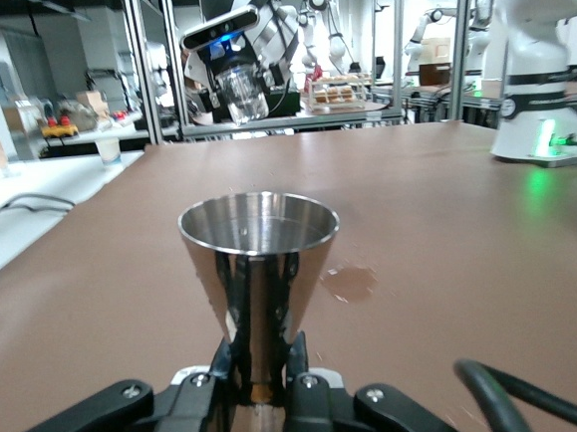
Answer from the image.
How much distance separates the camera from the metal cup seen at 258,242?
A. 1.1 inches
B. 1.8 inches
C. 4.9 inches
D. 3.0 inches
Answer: C
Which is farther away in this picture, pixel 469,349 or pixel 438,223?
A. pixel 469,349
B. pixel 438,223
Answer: B
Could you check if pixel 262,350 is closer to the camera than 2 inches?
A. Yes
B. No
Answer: B
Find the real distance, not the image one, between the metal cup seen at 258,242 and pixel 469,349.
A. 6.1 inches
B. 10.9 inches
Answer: B
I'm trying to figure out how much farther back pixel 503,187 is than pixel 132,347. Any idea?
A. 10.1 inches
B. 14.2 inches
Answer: B
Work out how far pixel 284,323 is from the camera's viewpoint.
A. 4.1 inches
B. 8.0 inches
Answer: A
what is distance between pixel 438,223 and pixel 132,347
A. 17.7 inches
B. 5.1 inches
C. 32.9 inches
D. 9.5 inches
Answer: A
